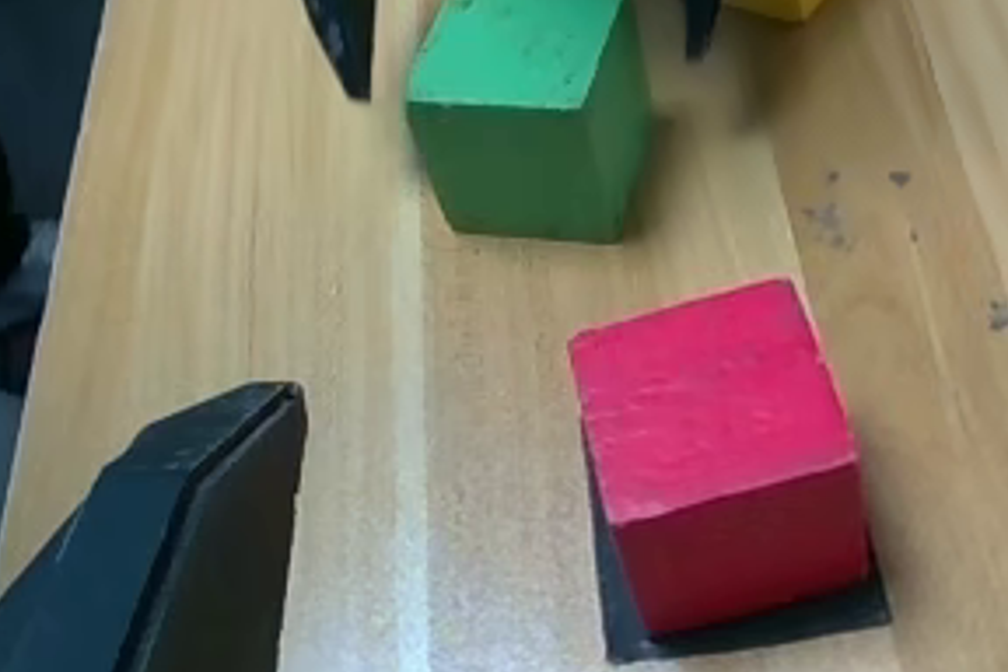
will need to grip the red block near (719, 432), how wide is it
Use cm.
=> 4.1 cm
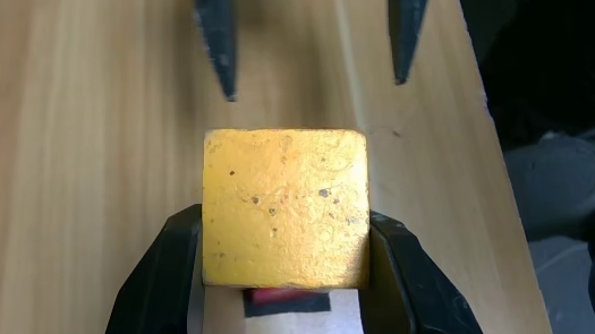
will need to grip the yellow block, how wide is it
Use cm.
=> 4.0 cm
